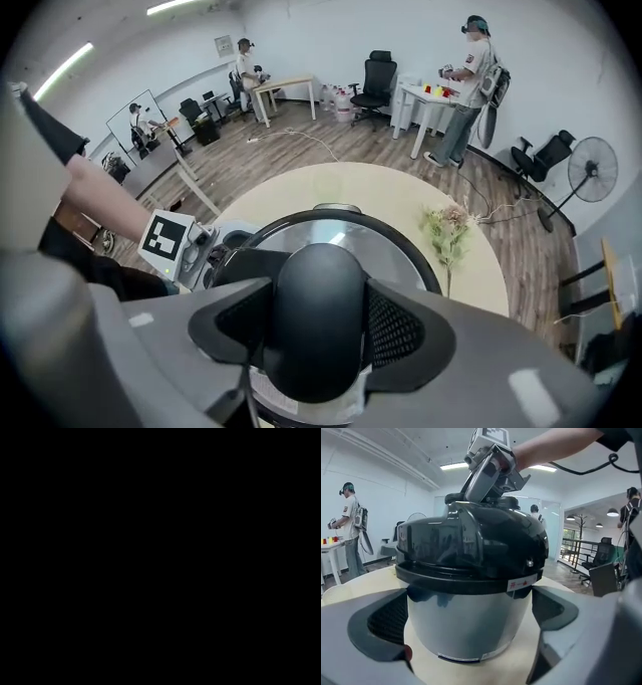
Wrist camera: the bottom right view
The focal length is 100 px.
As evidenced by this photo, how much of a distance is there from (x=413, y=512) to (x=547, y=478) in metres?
5.46

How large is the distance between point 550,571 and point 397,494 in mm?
5226

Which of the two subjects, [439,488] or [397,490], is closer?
[397,490]

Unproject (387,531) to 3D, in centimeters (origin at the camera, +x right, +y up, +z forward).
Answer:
(-272.7, 65.0, 198.8)

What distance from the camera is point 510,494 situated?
3.13m

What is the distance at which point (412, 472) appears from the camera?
5.926 ft

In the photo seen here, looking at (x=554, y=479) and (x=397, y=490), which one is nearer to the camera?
(x=397, y=490)

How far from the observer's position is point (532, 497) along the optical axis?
10.010ft

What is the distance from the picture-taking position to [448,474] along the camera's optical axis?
305.6 centimetres

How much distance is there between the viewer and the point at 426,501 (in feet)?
10.78

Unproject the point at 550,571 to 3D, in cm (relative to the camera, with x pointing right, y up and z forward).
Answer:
(197.8, -49.1, 248.1)

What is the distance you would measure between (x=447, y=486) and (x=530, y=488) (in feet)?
11.27

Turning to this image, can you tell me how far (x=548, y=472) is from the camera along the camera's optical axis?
259.0cm

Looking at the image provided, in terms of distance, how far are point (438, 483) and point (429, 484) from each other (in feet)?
2.03

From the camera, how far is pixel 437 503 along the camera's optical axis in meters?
3.52

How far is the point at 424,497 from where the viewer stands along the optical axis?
122.25 inches

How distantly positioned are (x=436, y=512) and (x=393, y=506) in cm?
187.4

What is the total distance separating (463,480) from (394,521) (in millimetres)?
3036

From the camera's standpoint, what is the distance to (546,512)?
124.20 inches

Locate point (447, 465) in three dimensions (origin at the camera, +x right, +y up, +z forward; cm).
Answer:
(-97.7, 263.5, 193.8)
